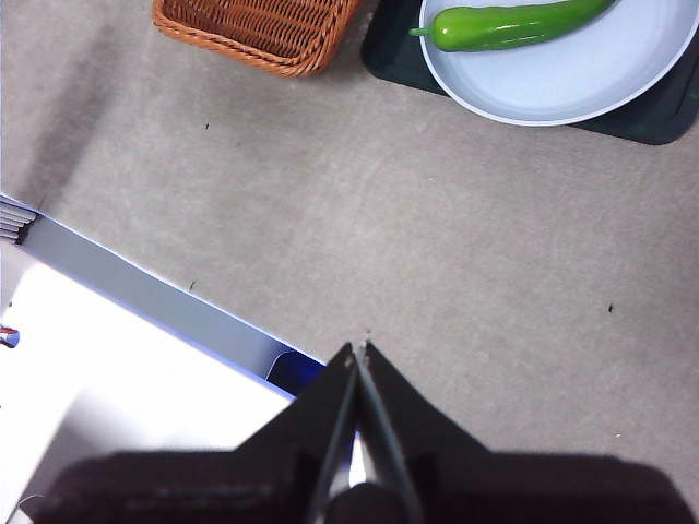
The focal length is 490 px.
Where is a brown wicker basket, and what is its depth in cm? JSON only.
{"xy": [282, 37], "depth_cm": 46.7}
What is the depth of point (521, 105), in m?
0.386
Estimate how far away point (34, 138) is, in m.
0.558
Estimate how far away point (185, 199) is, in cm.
47.7
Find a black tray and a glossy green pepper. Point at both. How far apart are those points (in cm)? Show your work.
Black tray: at (659, 117), depth ≈ 35.6 cm
Glossy green pepper: at (460, 27), depth ≈ 37.5 cm
Offset across the image ≈ 15.7 cm
Depth offset = 37.5 - 35.6 = 1.9 cm
Straight-line distance = √(offset across the image² + depth offset²) = √(15.7² + 1.9²) = 15.8 cm
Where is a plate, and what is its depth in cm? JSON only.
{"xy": [571, 79], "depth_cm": 37.8}
